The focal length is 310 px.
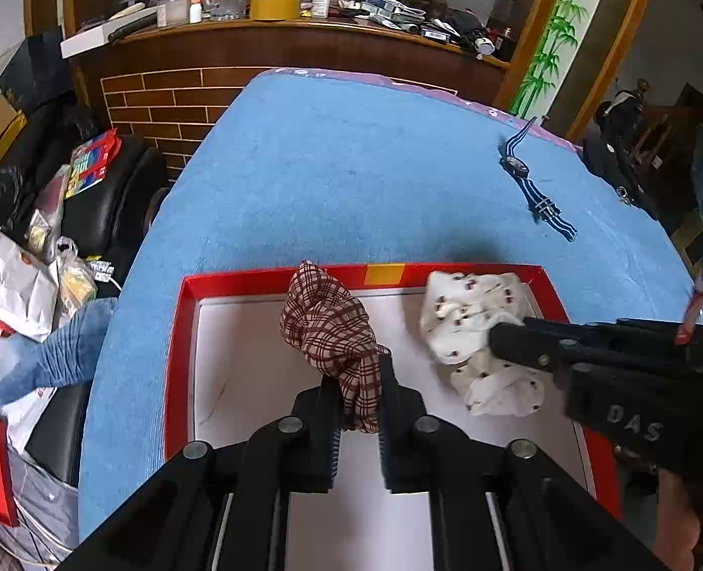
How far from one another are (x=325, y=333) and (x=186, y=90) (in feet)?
2.538

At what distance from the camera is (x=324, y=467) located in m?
0.065

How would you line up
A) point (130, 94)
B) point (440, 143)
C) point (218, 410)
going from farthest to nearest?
1. point (130, 94)
2. point (440, 143)
3. point (218, 410)

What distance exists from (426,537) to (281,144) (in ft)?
1.168

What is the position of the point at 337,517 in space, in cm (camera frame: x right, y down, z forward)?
(-0.8, 11.9, 12.9)

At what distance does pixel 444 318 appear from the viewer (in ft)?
0.518

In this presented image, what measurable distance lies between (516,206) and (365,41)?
1.556 ft

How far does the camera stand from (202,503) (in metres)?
0.050

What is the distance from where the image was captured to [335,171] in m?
0.288

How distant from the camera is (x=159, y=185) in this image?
72.0 centimetres

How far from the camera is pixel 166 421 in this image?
120 mm

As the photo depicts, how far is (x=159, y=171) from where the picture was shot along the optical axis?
70.7cm

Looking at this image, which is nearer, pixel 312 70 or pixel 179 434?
pixel 179 434

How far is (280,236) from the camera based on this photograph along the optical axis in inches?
9.15

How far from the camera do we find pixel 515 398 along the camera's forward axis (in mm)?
140

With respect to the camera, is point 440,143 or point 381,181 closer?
point 381,181

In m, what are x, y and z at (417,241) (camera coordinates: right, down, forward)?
(0.055, -0.036, 0.252)

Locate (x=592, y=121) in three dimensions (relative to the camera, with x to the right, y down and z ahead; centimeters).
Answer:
(65.9, -45.2, 57.5)

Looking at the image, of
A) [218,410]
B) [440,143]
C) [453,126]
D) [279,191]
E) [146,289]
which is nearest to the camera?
[218,410]

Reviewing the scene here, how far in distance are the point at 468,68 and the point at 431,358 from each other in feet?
2.205

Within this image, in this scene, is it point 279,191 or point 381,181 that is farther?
point 381,181

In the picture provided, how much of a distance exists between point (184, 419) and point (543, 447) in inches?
8.73

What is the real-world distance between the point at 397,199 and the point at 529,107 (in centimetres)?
80.5
